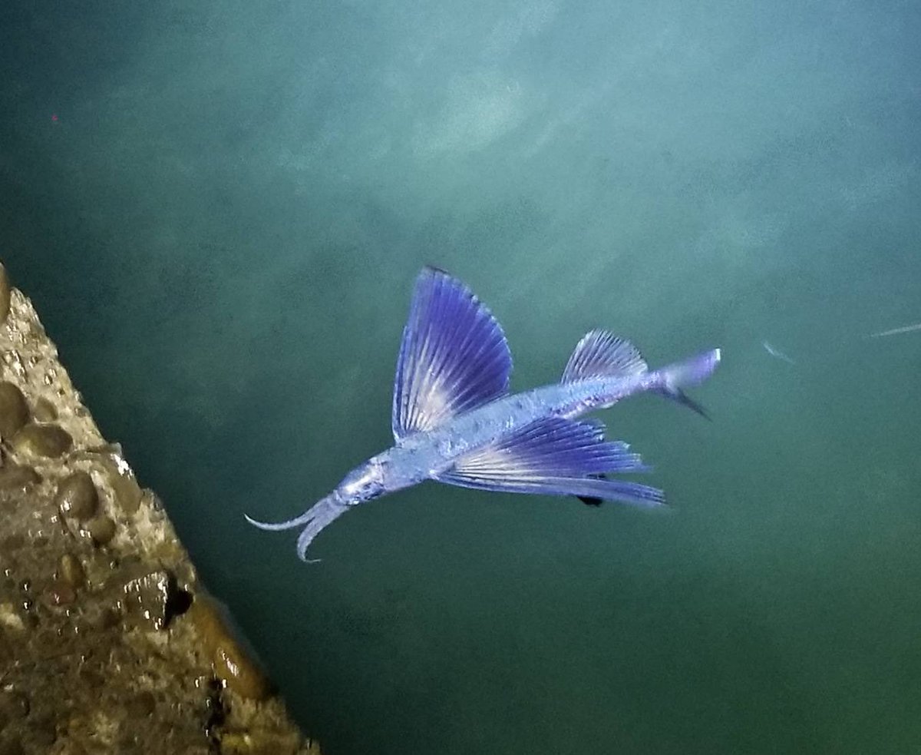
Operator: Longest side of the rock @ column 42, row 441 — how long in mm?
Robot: 18 millimeters
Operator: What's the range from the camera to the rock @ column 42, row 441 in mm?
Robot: 355 millimeters
